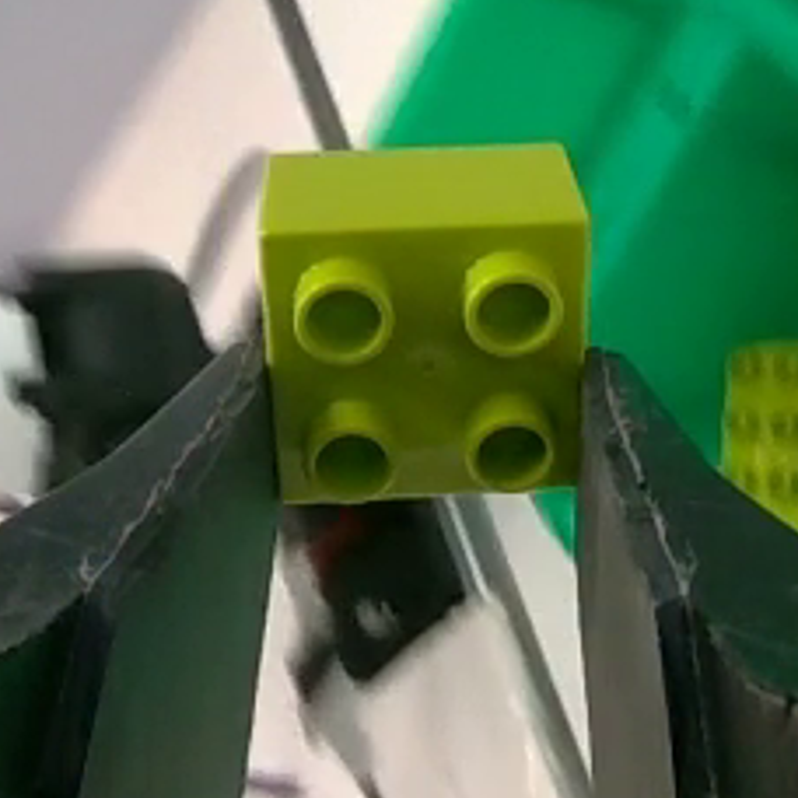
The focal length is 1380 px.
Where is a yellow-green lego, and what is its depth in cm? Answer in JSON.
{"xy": [425, 267], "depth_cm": 13.1}
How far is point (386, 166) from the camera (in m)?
0.141
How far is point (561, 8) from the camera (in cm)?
47.4
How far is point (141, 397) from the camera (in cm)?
48.5
